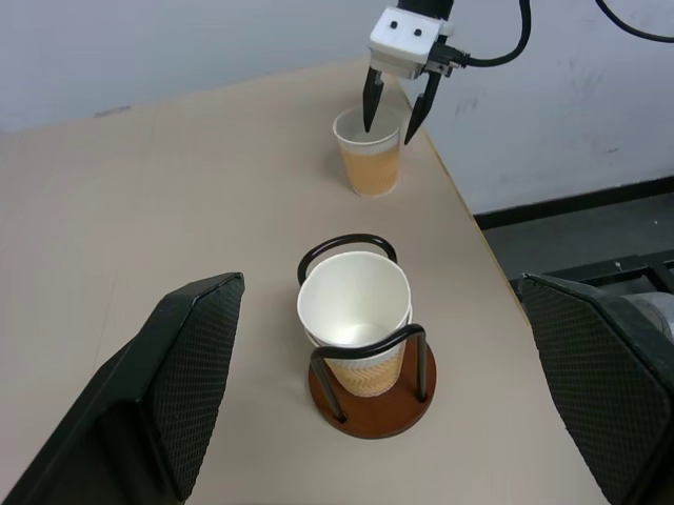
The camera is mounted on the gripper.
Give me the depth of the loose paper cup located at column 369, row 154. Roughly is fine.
The depth is 42 cm.
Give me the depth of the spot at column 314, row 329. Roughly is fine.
The depth is 28 cm.
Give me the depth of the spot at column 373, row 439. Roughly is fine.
The depth is 31 cm.
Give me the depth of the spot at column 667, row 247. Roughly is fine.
The depth is 106 cm.
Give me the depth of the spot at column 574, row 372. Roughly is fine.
The depth is 8 cm.
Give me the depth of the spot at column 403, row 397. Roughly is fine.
The depth is 32 cm.
